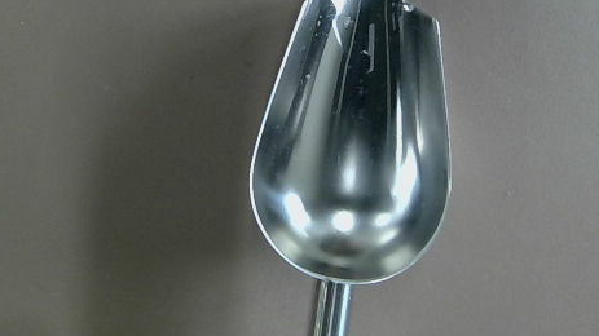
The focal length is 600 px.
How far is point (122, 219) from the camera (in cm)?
34.0
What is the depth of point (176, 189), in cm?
33.7
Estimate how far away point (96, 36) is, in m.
0.34
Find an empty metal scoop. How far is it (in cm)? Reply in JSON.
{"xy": [353, 159], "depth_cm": 30.4}
